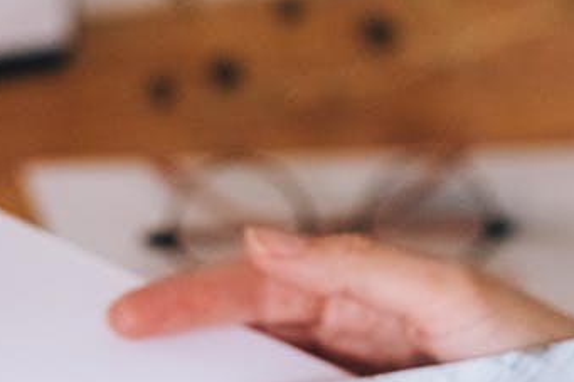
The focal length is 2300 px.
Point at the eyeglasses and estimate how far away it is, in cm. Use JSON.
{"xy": [288, 199], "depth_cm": 83.3}
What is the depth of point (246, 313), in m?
0.69
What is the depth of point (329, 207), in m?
0.83
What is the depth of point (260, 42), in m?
0.94
